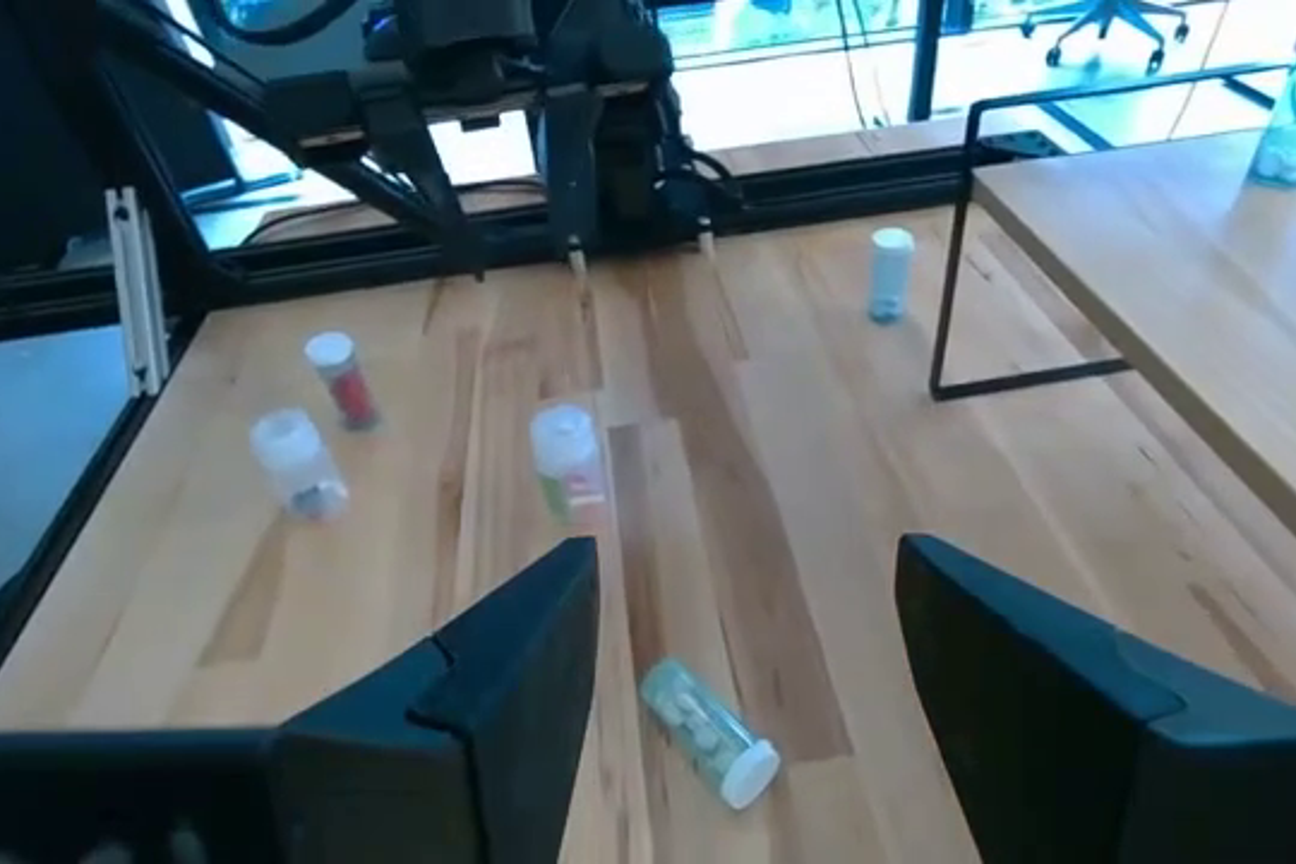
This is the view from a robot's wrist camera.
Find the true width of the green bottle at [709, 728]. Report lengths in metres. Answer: About 0.03m across.
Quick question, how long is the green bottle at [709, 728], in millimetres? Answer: close to 68mm
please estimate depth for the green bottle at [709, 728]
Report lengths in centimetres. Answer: Estimated at 32cm.
